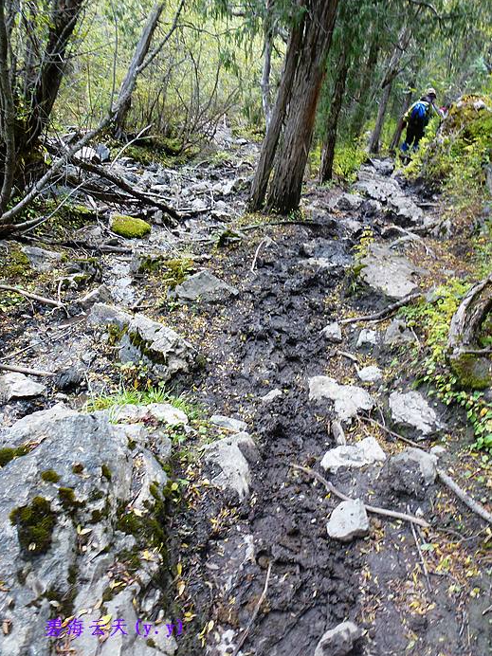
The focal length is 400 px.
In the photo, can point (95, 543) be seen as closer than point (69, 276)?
Yes

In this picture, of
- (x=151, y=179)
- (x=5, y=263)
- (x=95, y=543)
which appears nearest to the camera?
(x=95, y=543)

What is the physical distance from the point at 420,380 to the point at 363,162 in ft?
40.8

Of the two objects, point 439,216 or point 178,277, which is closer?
point 178,277

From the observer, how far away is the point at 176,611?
1.88m

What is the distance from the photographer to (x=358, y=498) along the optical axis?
105 inches

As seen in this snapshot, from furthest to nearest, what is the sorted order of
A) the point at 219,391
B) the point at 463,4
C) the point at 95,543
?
the point at 463,4 → the point at 219,391 → the point at 95,543

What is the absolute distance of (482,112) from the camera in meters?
8.21

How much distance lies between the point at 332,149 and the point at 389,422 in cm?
895

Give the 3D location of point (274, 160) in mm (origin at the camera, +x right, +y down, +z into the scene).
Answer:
(572, -3366, 8072)

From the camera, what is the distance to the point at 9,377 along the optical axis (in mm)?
3379

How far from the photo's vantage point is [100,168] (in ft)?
23.7

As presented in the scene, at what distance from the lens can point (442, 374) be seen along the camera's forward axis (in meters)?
3.28

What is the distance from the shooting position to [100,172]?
704 cm

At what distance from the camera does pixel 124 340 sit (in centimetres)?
384

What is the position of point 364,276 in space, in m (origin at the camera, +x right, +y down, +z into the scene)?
(1.53, -0.67, 5.19)

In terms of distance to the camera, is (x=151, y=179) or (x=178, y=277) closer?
(x=178, y=277)

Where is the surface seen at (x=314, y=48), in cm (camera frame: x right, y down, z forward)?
(118, -484, 697)

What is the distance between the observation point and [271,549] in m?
2.32

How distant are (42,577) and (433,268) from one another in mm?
5453

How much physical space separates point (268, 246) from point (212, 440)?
418 cm

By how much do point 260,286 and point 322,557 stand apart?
11.9 ft

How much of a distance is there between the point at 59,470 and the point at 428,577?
6.64ft
